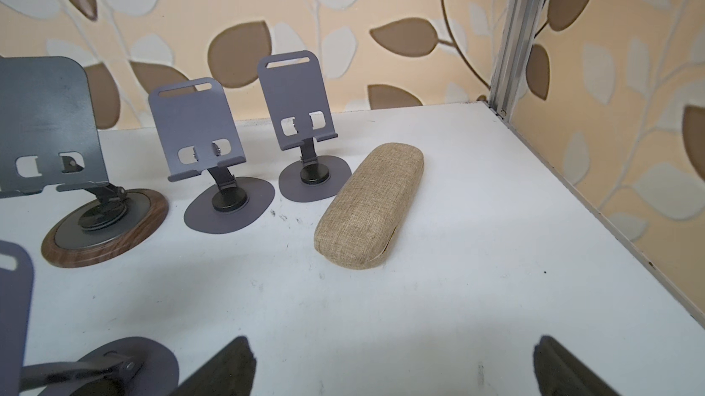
[INFO] the tan fabric case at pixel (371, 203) offset from gripper (L/R): Left by 0.7 inches
[INFO] gripper advance to level with the tan fabric case: 6.0 inches
